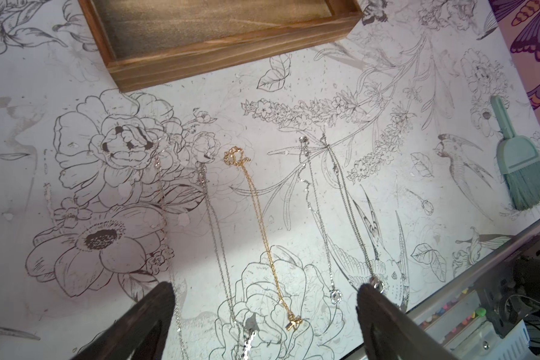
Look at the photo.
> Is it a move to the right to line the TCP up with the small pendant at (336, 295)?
Yes
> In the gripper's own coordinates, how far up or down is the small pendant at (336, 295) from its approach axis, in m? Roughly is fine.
0.13 metres down
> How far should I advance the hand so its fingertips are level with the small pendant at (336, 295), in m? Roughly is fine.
0.09 metres
